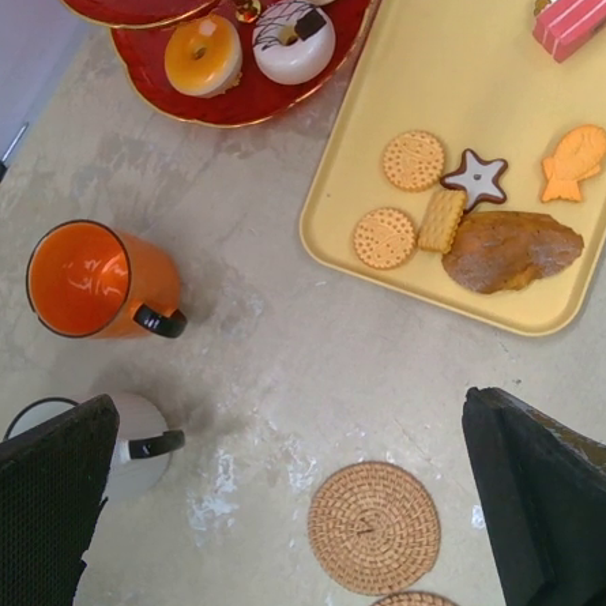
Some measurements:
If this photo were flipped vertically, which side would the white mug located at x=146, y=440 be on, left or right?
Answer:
Left.
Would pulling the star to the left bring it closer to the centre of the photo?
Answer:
Yes.
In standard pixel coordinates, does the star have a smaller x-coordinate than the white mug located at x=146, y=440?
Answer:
No.
